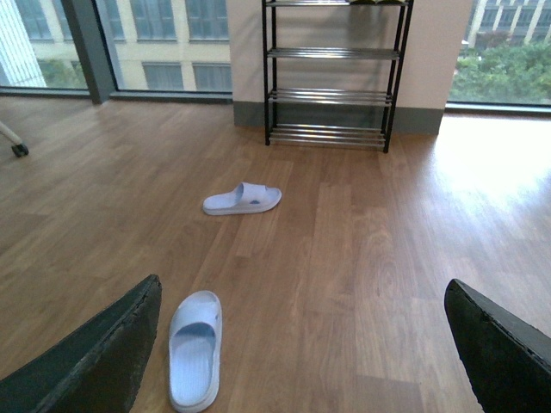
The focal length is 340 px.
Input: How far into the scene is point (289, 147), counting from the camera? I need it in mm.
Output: approximately 1478 mm
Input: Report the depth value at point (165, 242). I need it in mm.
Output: approximately 922 mm
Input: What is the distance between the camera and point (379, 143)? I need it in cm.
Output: approximately 151.1 cm
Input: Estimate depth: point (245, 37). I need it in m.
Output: approximately 1.500 m
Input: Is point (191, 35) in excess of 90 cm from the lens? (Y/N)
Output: Y
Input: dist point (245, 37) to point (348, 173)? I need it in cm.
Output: approximately 77.8 cm
